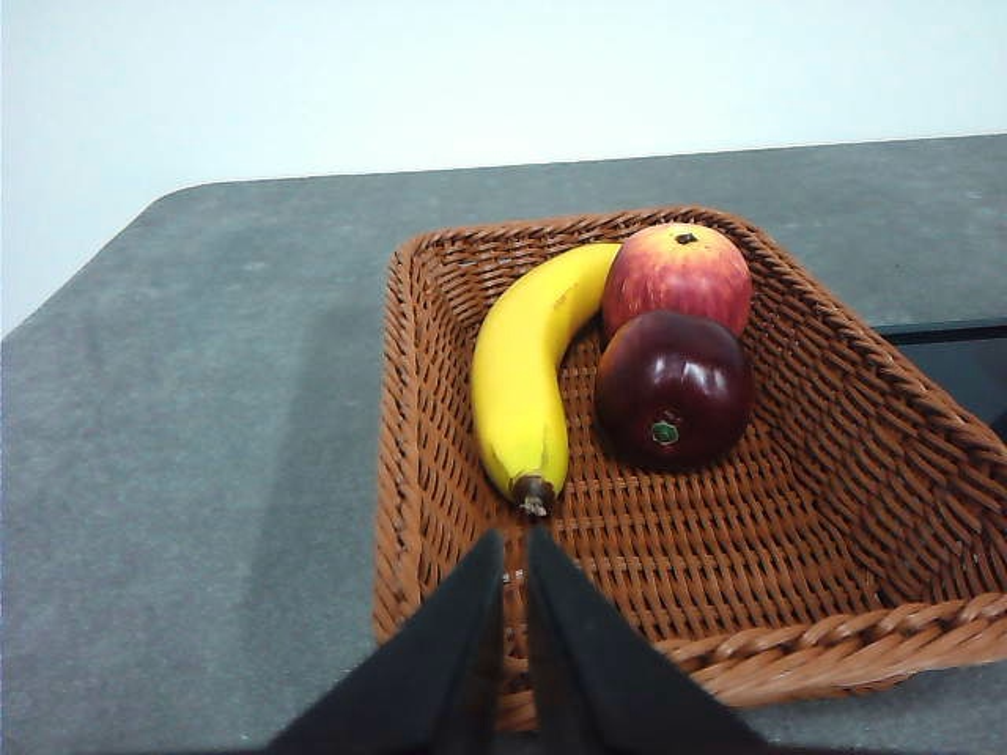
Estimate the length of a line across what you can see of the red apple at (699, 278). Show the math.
Actual size ≈ 6.5 cm
Edges: (610, 276), (751, 280)
Size in the image = √((751 − 610)² + (280 − 276)²) = 141 px
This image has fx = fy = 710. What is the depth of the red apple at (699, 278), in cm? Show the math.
Distance = focal length × actual size / size in the image = 710 × 6.5 / 141 = 32.7 cm
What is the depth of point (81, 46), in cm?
61.3
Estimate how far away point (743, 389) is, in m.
0.276
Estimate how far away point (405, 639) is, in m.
0.086
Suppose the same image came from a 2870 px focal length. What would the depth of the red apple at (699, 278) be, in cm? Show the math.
Distance = focal length × actual size / size in the image = 2870 × 6.5 / 141 = 132.3 cm
